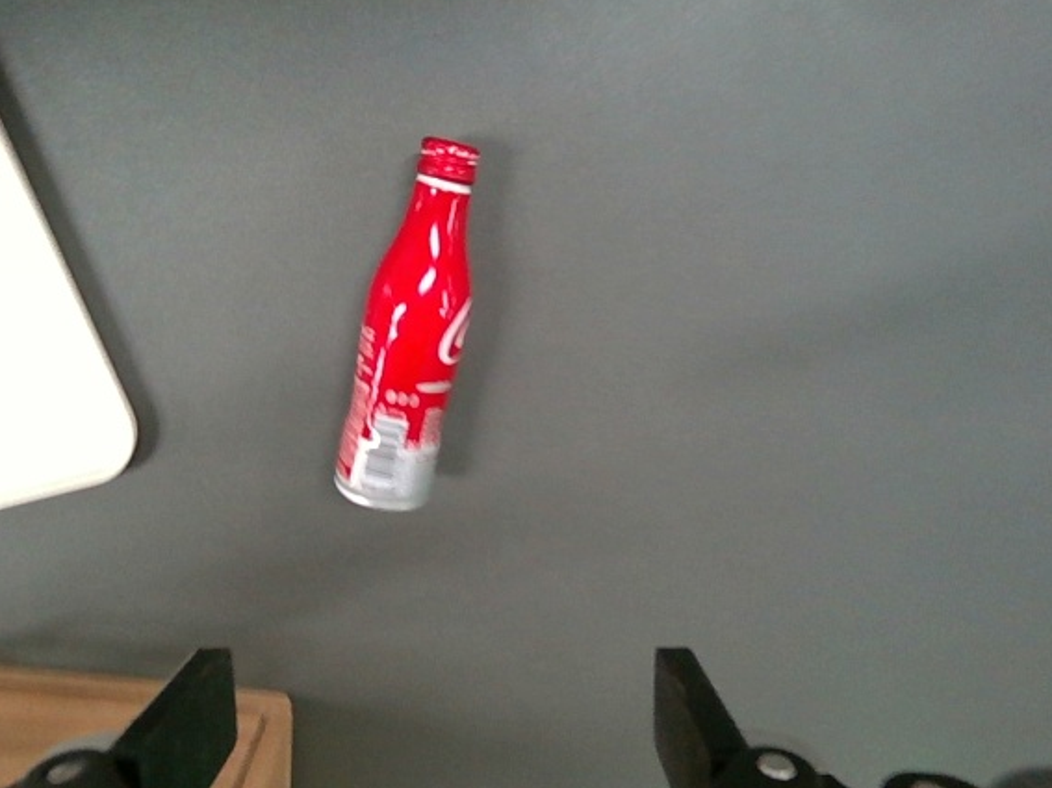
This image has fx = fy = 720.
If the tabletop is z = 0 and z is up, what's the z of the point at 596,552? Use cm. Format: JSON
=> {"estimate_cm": 0.0}
